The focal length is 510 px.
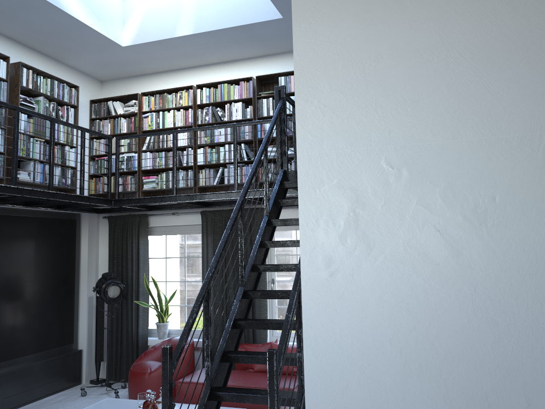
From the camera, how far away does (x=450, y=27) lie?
180 centimetres

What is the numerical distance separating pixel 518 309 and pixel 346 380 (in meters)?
0.63

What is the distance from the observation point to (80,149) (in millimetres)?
6104

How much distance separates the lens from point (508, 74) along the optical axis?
5.67ft

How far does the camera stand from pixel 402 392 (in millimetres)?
1770

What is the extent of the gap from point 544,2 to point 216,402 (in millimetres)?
2646

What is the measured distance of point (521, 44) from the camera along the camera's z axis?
172 cm

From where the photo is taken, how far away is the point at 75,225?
7424 mm

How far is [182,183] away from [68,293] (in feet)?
7.40

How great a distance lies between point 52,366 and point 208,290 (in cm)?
482

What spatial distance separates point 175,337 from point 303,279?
5.45 m

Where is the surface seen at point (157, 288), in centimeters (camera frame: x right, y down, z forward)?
(-157, 114, 700)

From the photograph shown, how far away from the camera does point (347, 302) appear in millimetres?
1851

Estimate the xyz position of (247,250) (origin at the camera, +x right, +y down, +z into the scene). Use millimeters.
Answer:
(-335, 616, 6796)

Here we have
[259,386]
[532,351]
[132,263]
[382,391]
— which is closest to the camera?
[532,351]

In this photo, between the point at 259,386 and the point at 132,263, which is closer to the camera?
the point at 259,386

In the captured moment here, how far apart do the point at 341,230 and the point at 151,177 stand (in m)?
5.71

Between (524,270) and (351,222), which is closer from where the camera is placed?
(524,270)

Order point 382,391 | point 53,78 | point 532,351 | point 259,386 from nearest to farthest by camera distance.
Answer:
point 532,351
point 382,391
point 259,386
point 53,78

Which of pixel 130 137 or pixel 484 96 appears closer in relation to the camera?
pixel 484 96

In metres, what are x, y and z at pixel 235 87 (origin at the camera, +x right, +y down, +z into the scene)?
(-0.50, -1.61, 6.89)

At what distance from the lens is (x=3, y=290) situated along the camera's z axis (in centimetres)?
619

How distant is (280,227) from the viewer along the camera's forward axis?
6.93m
